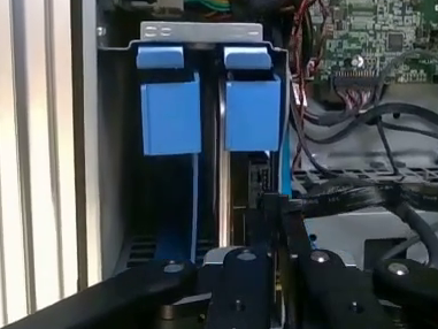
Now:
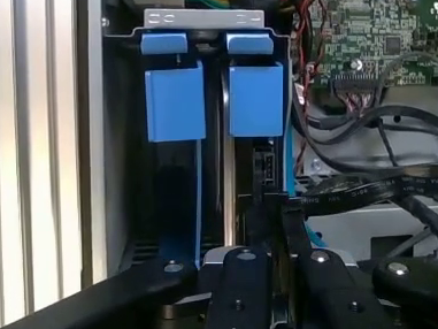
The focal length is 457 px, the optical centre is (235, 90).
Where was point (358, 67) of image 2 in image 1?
[358, 64]
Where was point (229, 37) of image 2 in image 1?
[226, 51]
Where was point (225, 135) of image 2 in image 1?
[222, 145]
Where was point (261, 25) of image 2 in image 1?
[259, 39]
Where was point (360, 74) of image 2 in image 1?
[361, 71]
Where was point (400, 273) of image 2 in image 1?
on the gripper
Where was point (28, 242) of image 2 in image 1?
[28, 230]
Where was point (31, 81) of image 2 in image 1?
[30, 72]
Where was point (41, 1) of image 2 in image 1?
out of view
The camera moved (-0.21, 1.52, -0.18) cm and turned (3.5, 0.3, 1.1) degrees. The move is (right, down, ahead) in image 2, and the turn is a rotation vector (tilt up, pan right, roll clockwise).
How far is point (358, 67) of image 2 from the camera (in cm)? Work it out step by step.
In image 1: (358, 64)
Lens distortion: small
Corrected for the turn = (358, 64) rotated by (-3.5, -0.3, -1.1) degrees = (355, 90)
Parallax in y = 90 - 67 = 23 px
Pixels from centre = 90 - 90 = 0 px
Depth = (focal length * move down - pixels from centre * move ahead) / parallax = (457 * 1.52 - 0 * (-0.18)) / 23 = (694.64 - 0) / 23 = 694.64 / 23 = 30.2 cm
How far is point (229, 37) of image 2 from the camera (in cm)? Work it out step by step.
In image 1: (226, 51)
Lens distortion: small
Corrected for the turn = (226, 51) rotated by (-3.5, -0.3, -1.1) degrees = (223, 79)
Parallax in y = 79 - 37 = 42 px
Pixels from centre = 79 - 90 = -11 px
Depth = (focal length * move down - pixels from centre * move ahead) / parallax = (457 * 1.52 - (-11) * (-0.18)) / 42 = (694.64 - 1.98) / 42 = 692.66 / 42 = 16.5 cm
